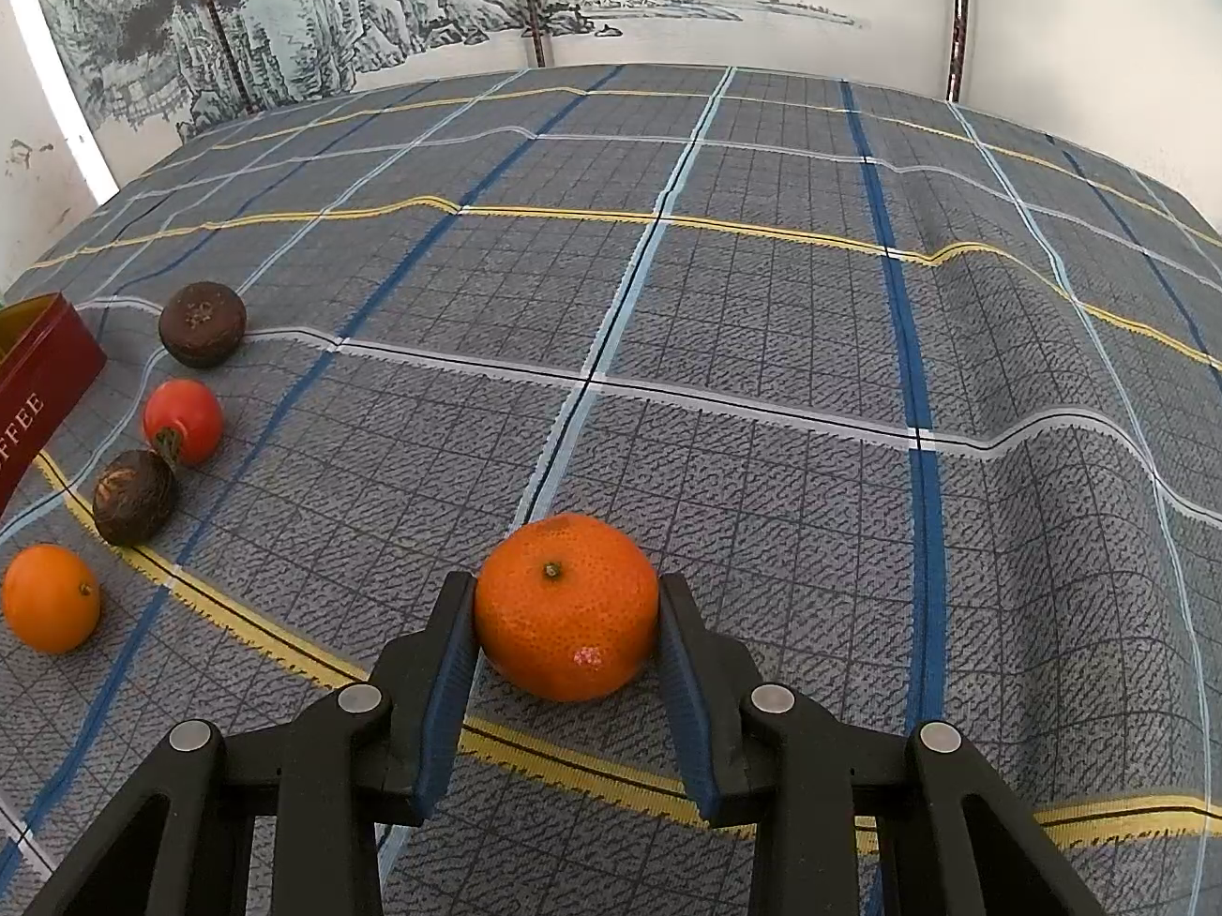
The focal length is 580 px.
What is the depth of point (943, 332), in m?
0.177
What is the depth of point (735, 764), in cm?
6.8
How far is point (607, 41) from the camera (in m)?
0.564
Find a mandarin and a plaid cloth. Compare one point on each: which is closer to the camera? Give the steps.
Mandarin: at (565, 606), depth ≈ 10.3 cm
Plaid cloth: at (747, 330), depth ≈ 18.9 cm
Depths: 10.3 < 18.9
Closer to the camera: mandarin
